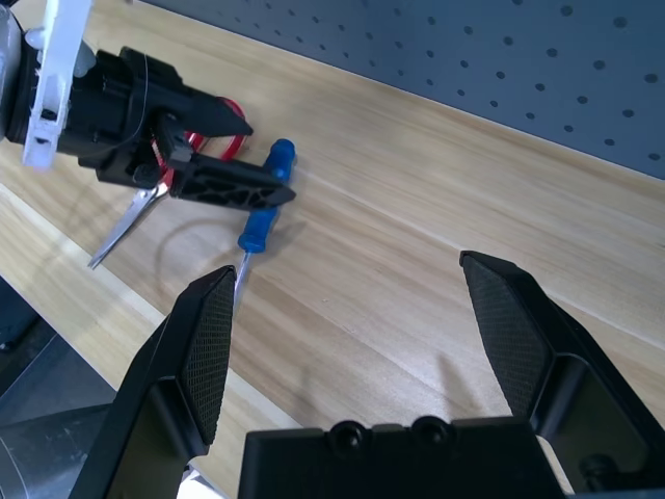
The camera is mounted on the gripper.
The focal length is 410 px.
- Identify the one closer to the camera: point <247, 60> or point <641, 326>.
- Point <641, 326>
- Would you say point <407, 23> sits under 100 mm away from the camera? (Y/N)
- N
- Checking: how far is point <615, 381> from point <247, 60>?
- 361 mm
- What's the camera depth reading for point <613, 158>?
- 250 mm
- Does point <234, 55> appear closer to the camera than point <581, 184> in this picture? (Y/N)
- N
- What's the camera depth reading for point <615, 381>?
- 72 mm
